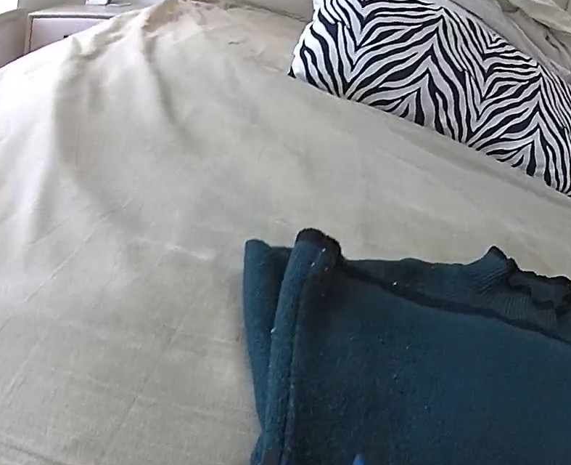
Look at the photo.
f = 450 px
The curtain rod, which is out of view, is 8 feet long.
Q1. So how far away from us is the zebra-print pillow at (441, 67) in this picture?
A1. About 750 millimeters

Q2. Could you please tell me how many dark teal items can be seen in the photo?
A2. Just one

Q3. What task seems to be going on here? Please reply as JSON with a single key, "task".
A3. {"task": "folding a garment"}

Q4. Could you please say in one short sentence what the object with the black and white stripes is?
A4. It is a pillow with a zebra print.

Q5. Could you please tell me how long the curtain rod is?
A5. 8 feet

